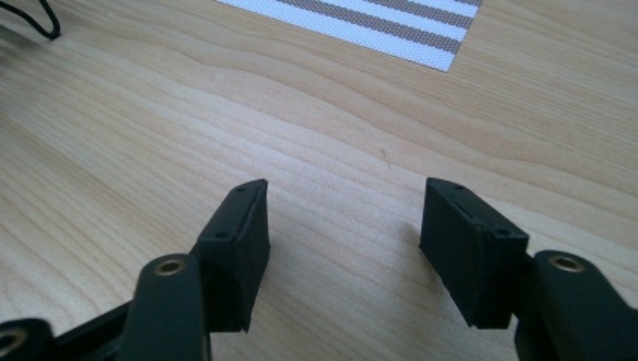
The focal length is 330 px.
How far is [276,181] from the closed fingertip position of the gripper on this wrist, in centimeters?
2.7

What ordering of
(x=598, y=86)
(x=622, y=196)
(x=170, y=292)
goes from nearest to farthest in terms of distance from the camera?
(x=170, y=292), (x=622, y=196), (x=598, y=86)

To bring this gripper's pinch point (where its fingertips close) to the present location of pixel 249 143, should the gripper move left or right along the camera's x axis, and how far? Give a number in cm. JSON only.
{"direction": "left", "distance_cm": 3.7}

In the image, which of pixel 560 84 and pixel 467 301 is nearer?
pixel 467 301

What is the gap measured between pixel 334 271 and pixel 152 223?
0.215 feet

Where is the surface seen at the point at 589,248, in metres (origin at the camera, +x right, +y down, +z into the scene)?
(0.092, 0.023, 0.110)

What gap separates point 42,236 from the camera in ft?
0.367

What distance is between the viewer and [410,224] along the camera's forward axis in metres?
0.114

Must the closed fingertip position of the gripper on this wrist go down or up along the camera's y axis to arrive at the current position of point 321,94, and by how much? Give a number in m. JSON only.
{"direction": "up", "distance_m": 0.045}

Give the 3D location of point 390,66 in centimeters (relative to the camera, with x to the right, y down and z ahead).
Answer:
(3.4, -5.4, 15.4)

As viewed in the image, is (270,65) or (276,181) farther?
(270,65)

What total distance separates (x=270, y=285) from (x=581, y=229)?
0.109 meters

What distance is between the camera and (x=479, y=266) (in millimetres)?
67

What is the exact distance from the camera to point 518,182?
0.123 m

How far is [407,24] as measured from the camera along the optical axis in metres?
0.170

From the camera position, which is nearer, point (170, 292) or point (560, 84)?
point (170, 292)

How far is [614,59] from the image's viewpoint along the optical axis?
0.517 ft

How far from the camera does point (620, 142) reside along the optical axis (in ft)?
0.434

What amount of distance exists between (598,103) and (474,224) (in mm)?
125

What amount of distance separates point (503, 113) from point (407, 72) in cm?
4.5

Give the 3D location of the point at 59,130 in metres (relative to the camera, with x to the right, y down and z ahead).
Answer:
(-0.108, -0.021, 0.135)

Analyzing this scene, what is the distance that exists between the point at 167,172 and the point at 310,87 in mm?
70

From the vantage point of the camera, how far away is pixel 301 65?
154 mm

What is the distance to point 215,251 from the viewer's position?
0.065 meters

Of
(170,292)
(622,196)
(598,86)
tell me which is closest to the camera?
(170,292)

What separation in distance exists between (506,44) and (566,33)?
0.115ft

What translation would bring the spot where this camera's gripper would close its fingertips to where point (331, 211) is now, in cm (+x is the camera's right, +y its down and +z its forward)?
(-0.4, 0.4, 0.4)
